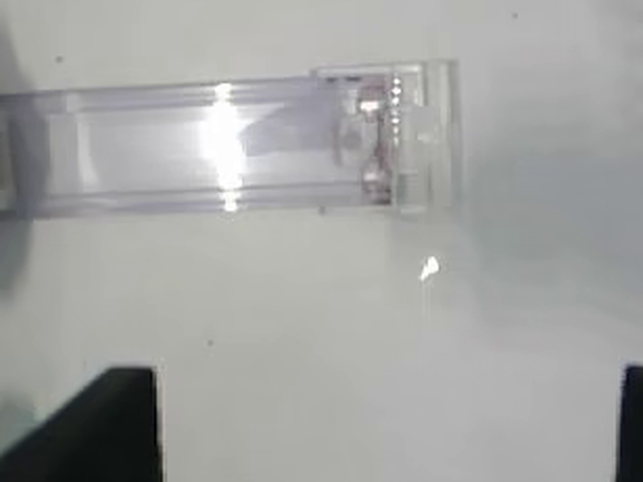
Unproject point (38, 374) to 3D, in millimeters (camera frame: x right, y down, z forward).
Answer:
(-78, 37, 291)

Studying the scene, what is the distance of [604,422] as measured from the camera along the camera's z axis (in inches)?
10.65

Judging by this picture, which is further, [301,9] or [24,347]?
[24,347]

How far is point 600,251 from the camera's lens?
0.262 m

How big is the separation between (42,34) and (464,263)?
0.126m

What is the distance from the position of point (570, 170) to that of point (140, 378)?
16.9cm

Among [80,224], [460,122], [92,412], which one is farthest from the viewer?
[80,224]

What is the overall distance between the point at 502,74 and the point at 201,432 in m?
0.128

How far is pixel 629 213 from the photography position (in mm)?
259

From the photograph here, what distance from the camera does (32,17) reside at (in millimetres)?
273

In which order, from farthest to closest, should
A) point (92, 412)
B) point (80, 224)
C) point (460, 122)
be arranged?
point (80, 224) → point (460, 122) → point (92, 412)

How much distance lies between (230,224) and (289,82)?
0.041 metres

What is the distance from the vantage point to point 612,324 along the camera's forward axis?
0.870 feet

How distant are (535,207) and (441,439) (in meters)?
0.069

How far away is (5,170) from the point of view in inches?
10.92

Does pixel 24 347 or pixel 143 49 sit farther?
pixel 24 347

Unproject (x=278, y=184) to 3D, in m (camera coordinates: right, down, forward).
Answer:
(-0.011, -0.015, 0.271)

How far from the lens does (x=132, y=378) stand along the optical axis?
4.56 inches

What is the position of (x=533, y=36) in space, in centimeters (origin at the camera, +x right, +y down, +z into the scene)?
(5.4, -5.2, 25.4)

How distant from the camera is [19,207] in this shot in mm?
283

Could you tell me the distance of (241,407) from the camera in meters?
0.285

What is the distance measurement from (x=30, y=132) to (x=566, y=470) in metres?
0.171

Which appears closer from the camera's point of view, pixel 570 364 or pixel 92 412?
pixel 92 412
